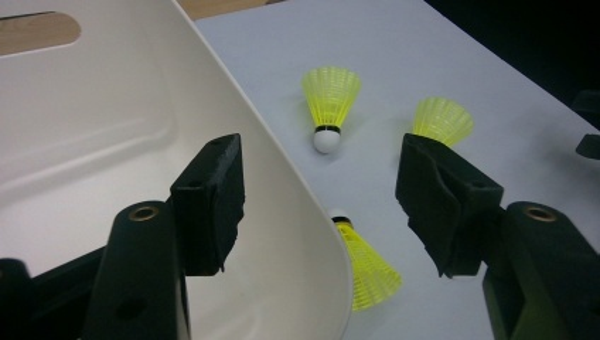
**Is the surface at (259, 23) more in the foreground than the surface at (130, 201)? Answer yes or no.**
no

**need distance the surface at (259, 23) to the surface at (130, 201)
I need it in inches. No need to be exact.**
12 inches

**How much farther off is the surface at (234, 70) than the surface at (159, 60)? I need it in inches. No need to be exact.**
5 inches

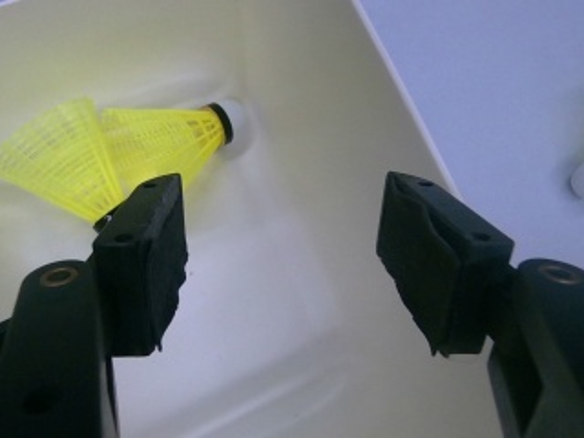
**Is the surface at (380, 351) more in the foreground than the surface at (42, 66)? Answer yes or no.**
no

**need distance the surface at (121, 55) to the surface at (61, 157)
I need it in inches. No need to be exact.**
3 inches

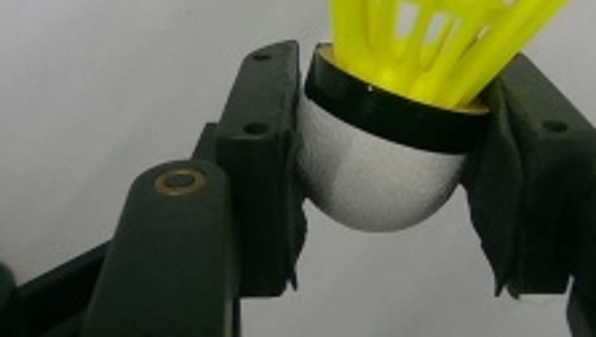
**Is the surface at (204, 20) more in the foreground than the surface at (370, 54)? Answer yes or no.**
no

**need distance the surface at (412, 148) to the surface at (145, 38)
I need it in inches. No need to be exact.**
5 inches

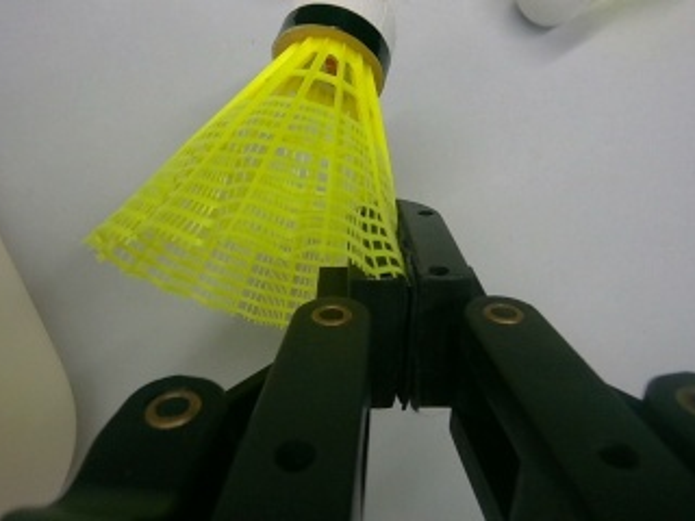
**Is the surface at (439, 344) more in the foreground than the surface at (494, 66)? Answer yes or no.**
yes

**need distance the surface at (494, 66) to the surface at (5, 33)
I need it in inches. No need to be exact.**
7 inches

